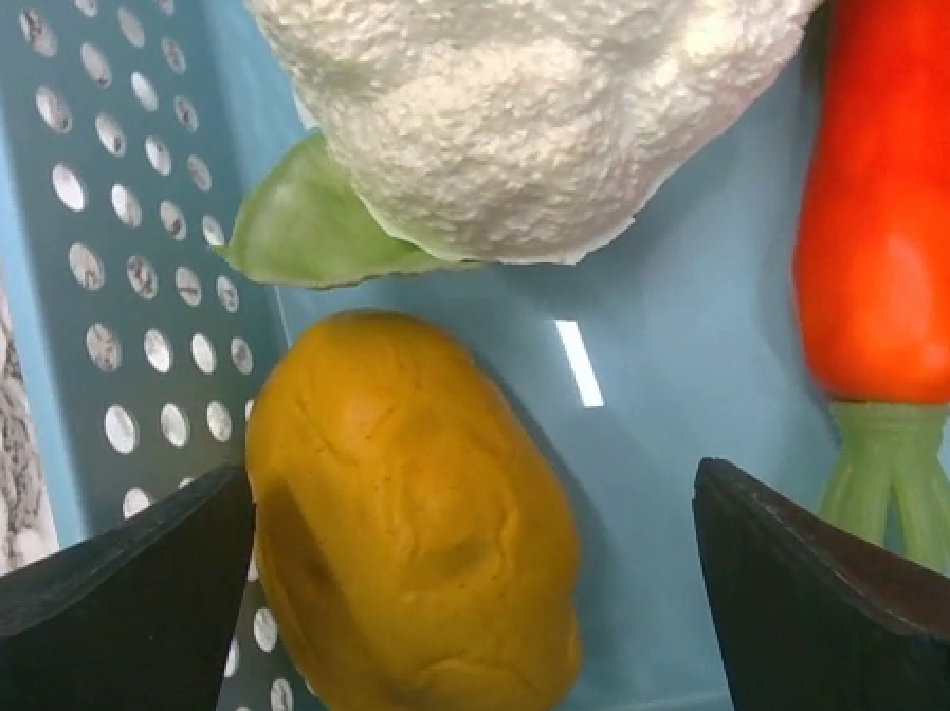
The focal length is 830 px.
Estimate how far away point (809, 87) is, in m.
0.192
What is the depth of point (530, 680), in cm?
14.9
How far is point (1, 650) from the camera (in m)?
0.072
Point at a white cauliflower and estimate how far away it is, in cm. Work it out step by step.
Location: (510, 37)
Endpoints: (280, 60), (788, 60)
Size in the image = 788 - 280 = 508 px
True size ≈ 8.5 cm
Distance from the camera = focal length × true size / size in the image = 830 × 8.5 / 508 = 13.9 cm
